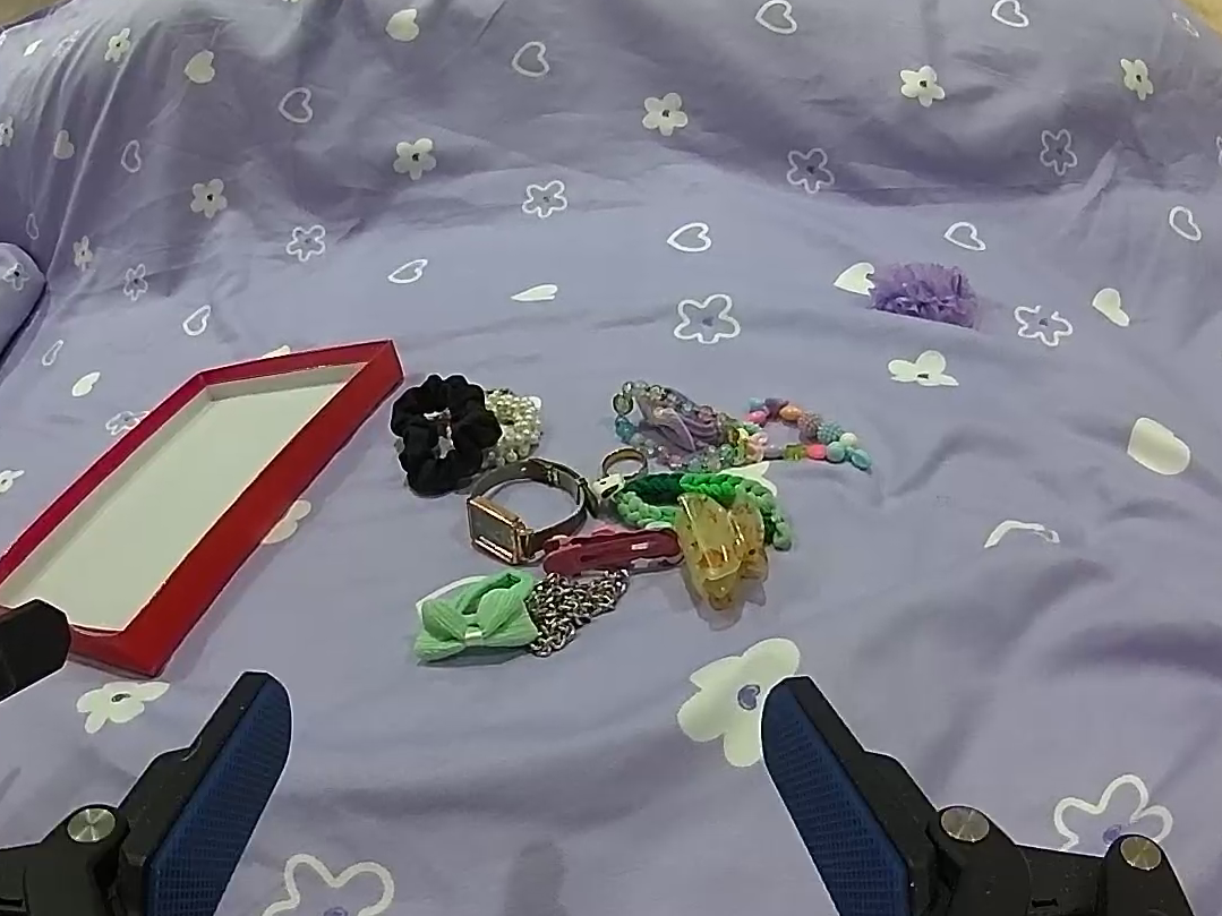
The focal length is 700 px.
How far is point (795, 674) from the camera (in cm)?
20.0
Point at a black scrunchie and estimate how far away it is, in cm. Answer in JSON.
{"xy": [446, 428], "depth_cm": 38.1}
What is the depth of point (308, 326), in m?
0.59
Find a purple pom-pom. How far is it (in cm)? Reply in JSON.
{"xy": [924, 290], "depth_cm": 37.7}
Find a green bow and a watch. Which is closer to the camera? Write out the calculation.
Green bow: at (484, 613), depth ≈ 26.0 cm
Watch: at (496, 530), depth ≈ 31.3 cm
Comparison: 26.0 < 31.3
Answer: green bow
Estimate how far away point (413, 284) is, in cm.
57.6
